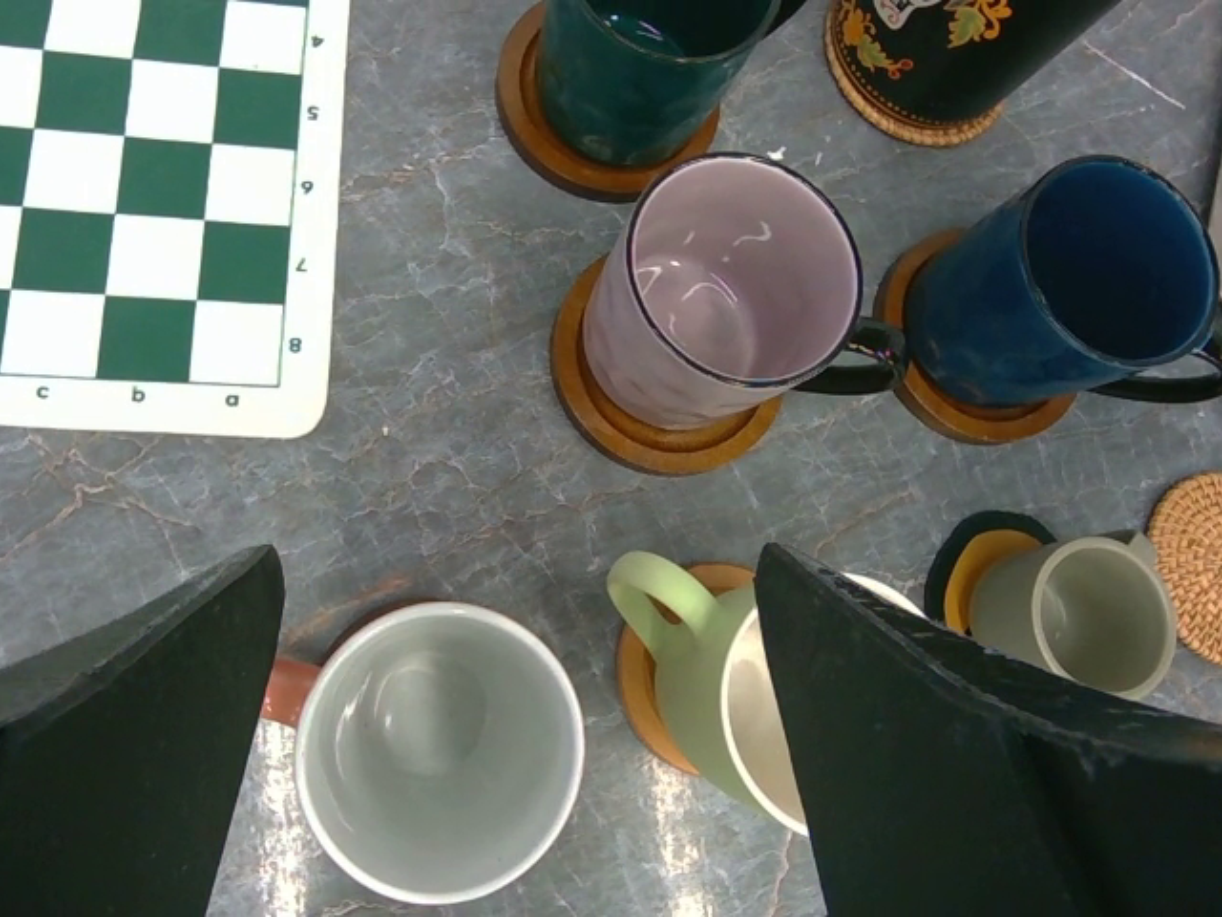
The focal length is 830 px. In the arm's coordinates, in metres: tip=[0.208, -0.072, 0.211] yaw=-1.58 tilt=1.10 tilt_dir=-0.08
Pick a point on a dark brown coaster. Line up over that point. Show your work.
Dark brown coaster: pixel (590, 180)
Going straight down, the gripper lands at: (473, 594)
Gap right in the image ≈ 0.059 m
Gap up in the image ≈ 0.197 m
Image right, in the arm's axes = (cos(yaw), sin(yaw)) = (cos(-1.58), sin(-1.58)) = (-0.009, -1.000)
Image up, in the arm's axes = (-sin(yaw), cos(yaw)) = (1.000, -0.009)
Move = gap right · image right + gap up · image up = 0.059 · (-0.009, -1.000) + 0.197 · (1.000, -0.009) = (0.196, -0.061) m
Target = tip + move = (0.208, -0.072) + (0.196, -0.061) = (0.404, -0.133) m
Distance to move = √(0.196² + (-0.061)²) = 0.205 m
Lined up to begin with (within 0.02 m)? 0.205 ≥ 0.02, so no
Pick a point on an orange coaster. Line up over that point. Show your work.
Orange coaster: pixel (972, 425)
Going straight down, the gripper lands at: (473, 594)
Gap right in the image ≈ 0.244 m
Gap up in the image ≈ 0.088 m
Image right, in the arm's axes = (cos(yaw), sin(yaw)) = (cos(-1.58), sin(-1.58)) = (-0.009, -1.000)
Image up, in the arm's axes = (-sin(yaw), cos(yaw)) = (1.000, -0.009)
Move = gap right · image right + gap up · image up = 0.244 · (-0.009, -1.000) + 0.088 · (1.000, -0.009) = (0.086, -0.245) m
Target = tip + move = (0.208, -0.072) + (0.086, -0.245) = (0.294, -0.317) m
Distance to move = √(0.086² + (-0.245)²) = 0.260 m
Lined up to begin with (within 0.02 m)? 0.260 ≥ 0.02, so no
